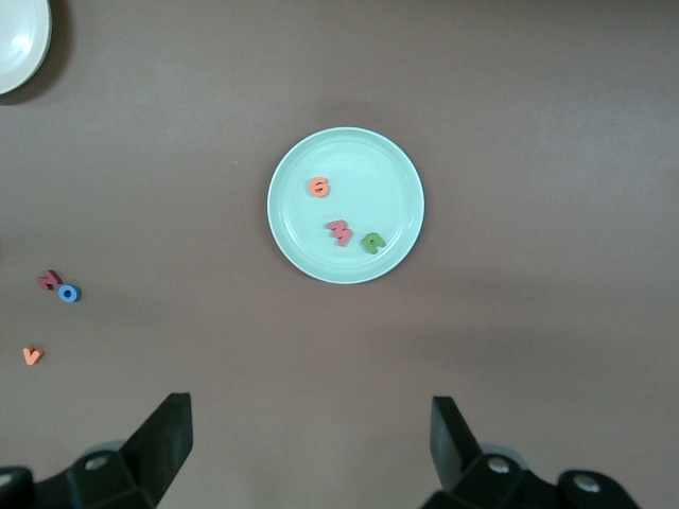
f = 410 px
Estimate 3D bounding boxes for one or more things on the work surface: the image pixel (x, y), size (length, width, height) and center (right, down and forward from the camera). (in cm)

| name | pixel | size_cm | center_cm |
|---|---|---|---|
| turquoise plate | [360, 177] | [19.4, 19.4, 2.0] | [0.8, -6.1, 53.6] |

